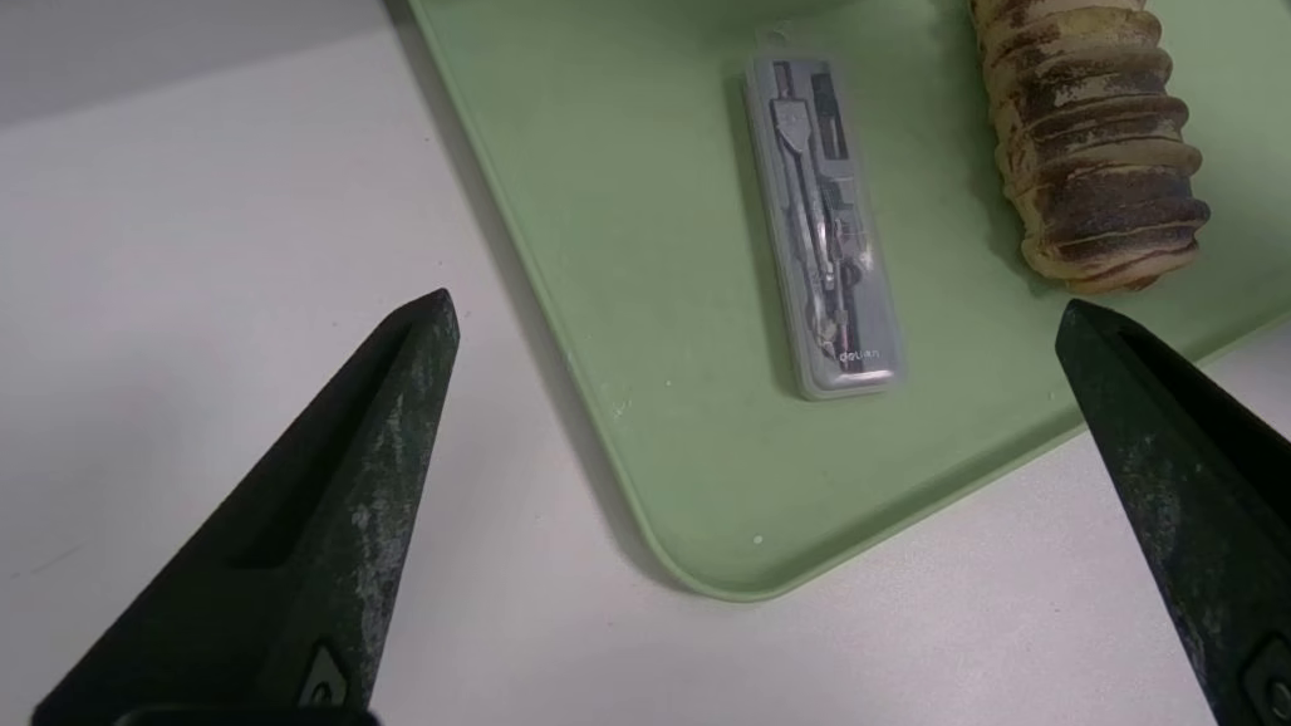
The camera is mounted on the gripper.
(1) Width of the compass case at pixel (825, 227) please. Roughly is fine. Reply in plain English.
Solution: It's about 0.03m across.
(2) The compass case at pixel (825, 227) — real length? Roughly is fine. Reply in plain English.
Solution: My estimate is 0.12m.
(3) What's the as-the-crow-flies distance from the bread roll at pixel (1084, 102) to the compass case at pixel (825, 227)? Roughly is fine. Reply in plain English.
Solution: Roughly 0.10m in a straight line.
